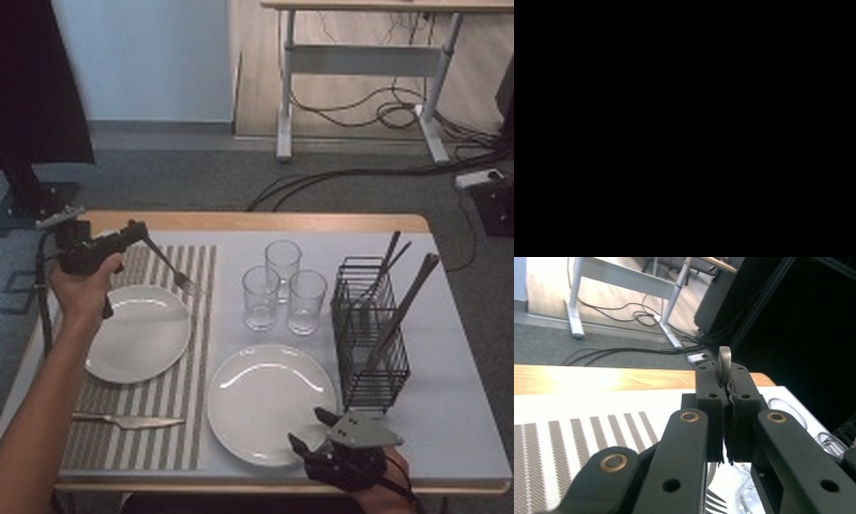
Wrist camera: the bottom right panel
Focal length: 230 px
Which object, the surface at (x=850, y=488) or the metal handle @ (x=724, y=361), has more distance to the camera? The metal handle @ (x=724, y=361).
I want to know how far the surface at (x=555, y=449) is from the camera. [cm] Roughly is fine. 26 centimeters.
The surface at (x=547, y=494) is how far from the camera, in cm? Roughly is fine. 23 centimeters.
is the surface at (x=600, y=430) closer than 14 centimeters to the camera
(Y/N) N.
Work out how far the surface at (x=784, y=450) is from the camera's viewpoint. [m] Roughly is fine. 0.06 meters.
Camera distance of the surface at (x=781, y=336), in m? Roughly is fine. 1.54 meters.
